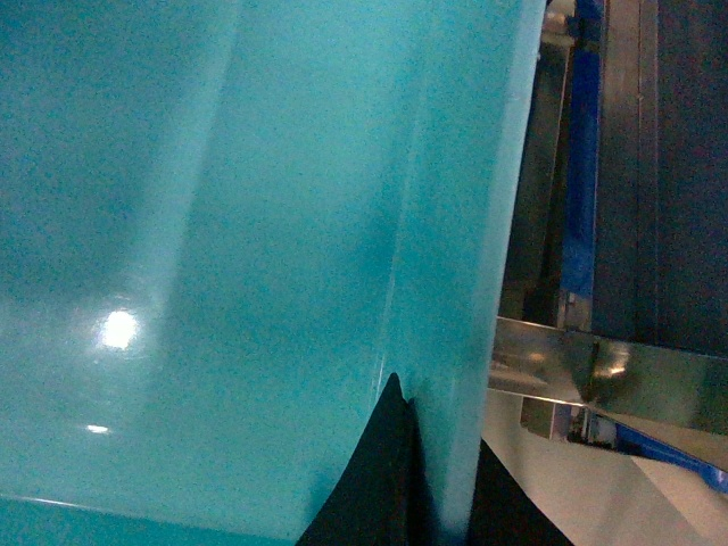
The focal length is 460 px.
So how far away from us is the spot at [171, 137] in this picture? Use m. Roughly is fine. roughly 0.17 metres
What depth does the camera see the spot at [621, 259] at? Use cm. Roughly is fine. roughly 26 centimetres
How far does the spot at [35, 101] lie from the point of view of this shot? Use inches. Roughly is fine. roughly 7 inches
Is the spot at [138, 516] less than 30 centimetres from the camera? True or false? true
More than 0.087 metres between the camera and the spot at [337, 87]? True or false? true
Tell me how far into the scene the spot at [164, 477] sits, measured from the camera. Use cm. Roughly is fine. roughly 15 centimetres
